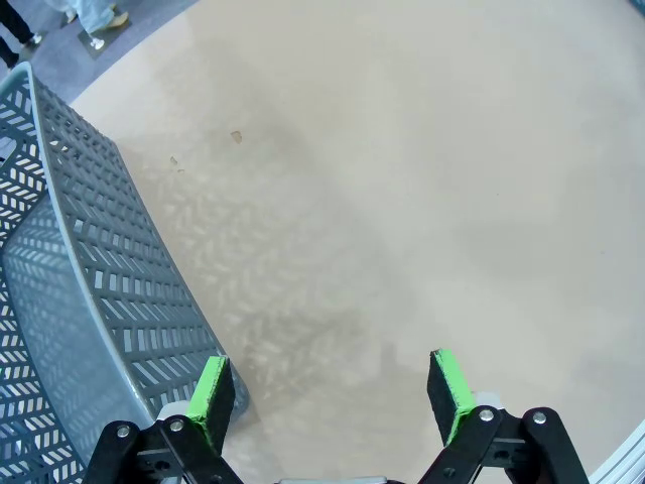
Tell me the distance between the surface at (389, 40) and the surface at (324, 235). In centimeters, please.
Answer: ~18.2 cm
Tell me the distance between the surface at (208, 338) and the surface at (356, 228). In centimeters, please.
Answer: ~13.0 cm
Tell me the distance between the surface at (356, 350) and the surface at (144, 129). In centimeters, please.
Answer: ~26.5 cm
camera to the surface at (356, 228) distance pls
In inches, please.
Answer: ~10.1 in
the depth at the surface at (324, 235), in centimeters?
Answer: ~26.0 cm
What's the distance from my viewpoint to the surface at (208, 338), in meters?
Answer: ~0.242 m
